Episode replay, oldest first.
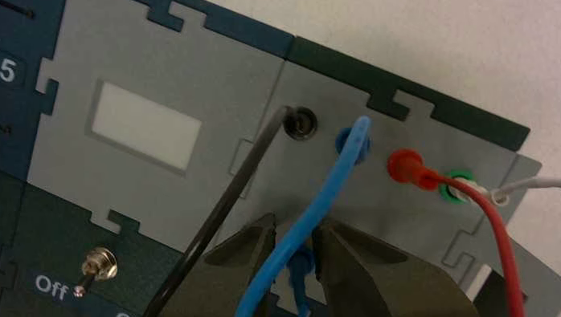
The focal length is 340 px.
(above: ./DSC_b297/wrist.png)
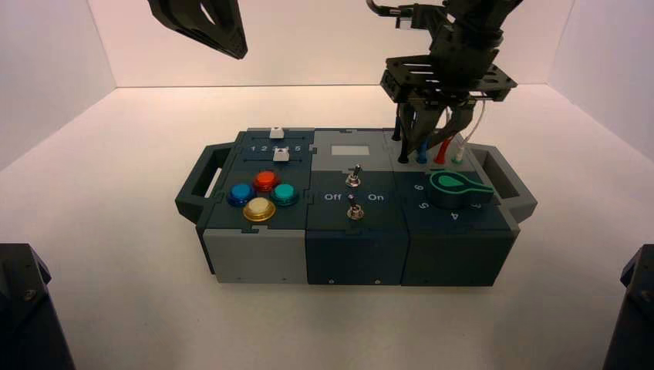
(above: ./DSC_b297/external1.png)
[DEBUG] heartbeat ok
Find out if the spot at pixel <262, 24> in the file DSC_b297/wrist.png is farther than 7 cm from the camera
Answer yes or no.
Yes
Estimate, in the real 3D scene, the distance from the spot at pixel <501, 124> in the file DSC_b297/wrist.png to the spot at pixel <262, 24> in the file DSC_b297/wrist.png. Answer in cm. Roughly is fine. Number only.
10
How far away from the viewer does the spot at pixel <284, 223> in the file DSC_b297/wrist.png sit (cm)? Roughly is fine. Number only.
15
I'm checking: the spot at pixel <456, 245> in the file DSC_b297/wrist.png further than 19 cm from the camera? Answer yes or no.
No
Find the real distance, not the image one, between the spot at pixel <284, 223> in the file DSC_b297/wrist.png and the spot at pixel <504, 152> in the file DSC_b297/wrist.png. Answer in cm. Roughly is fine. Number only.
9
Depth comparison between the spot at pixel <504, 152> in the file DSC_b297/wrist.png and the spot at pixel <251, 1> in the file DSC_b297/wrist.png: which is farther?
spot at pixel <251, 1> in the file DSC_b297/wrist.png
